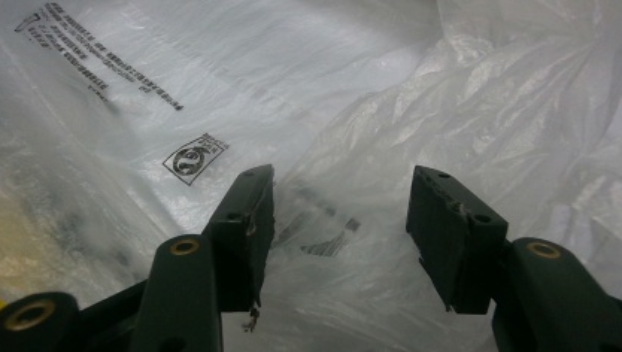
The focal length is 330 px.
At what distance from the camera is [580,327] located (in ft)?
0.159

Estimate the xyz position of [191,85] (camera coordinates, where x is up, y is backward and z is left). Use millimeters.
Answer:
(45, -161, 60)

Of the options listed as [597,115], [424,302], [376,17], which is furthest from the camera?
[376,17]

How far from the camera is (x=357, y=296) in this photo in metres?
0.097

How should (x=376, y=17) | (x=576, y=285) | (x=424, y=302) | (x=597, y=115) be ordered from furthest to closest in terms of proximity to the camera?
1. (x=376, y=17)
2. (x=597, y=115)
3. (x=424, y=302)
4. (x=576, y=285)

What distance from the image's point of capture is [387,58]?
178mm

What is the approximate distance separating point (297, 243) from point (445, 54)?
0.434 feet

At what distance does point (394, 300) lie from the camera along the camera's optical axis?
9.6 cm

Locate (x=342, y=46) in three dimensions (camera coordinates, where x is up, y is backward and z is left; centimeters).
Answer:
(7.4, -18.5, -1.8)

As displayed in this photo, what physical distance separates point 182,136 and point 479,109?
137 mm

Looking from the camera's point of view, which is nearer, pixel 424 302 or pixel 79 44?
pixel 424 302

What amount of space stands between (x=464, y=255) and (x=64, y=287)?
0.359 feet

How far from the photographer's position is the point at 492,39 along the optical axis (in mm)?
183

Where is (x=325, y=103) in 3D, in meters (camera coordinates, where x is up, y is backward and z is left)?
(0.035, -0.158, -0.007)

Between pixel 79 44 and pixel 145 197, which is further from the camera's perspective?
pixel 79 44

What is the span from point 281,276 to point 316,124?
7.4 centimetres

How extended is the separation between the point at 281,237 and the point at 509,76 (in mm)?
141

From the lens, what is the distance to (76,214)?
0.121 meters

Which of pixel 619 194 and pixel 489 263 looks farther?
pixel 619 194

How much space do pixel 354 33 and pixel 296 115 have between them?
2.88 inches

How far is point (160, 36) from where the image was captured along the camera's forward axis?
0.618 feet

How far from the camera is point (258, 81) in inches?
6.50

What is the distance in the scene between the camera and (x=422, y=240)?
3.64 inches
